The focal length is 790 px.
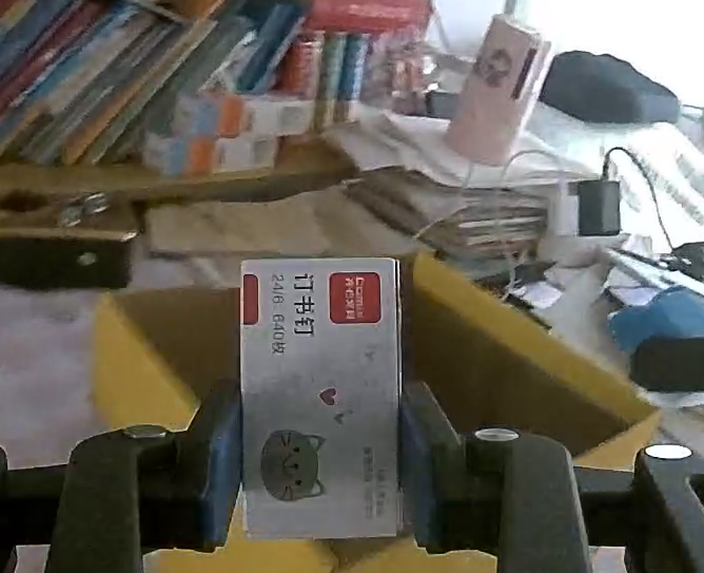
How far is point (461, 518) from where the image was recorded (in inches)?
3.92

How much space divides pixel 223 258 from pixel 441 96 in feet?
1.468

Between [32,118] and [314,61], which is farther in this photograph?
[314,61]

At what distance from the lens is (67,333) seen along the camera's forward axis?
57.8cm

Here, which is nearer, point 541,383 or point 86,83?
point 541,383

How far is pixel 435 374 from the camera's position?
0.548 metres

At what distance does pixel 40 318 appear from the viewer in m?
0.589

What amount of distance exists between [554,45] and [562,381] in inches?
51.59

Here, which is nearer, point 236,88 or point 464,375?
point 464,375

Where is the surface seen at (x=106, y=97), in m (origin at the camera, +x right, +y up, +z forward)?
(-0.256, 0.195, 0.781)

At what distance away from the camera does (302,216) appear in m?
0.864

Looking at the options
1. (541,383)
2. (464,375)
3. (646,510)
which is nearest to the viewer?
(646,510)

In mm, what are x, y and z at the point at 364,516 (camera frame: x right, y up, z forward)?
(2, -42, 141)

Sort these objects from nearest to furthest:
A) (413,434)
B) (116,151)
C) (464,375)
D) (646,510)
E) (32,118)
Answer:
(646,510) < (413,434) < (464,375) < (32,118) < (116,151)

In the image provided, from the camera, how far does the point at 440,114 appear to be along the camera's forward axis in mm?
1042

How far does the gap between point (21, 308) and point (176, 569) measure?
12.14 inches

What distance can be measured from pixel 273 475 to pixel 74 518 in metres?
0.063

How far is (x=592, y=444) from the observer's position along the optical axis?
0.450 meters

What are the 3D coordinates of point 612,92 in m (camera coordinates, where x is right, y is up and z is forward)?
(0.516, 0.372, 1.458)

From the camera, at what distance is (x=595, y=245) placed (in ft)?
2.859

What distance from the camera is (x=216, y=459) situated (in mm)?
110

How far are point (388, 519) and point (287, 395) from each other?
0.098ft

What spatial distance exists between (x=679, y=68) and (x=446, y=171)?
4.893ft
